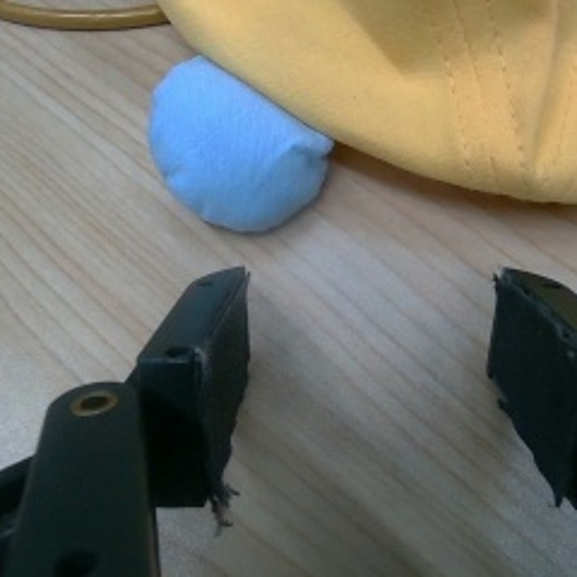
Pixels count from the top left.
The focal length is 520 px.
Give an estimate of the distance between the yellow cloth located at (x=566, y=102) and the blue ear located at (x=239, y=155).

About 2.7in.

I need the width of the blue ear located at (x=239, y=155).

About 1.6in, judging by the image.

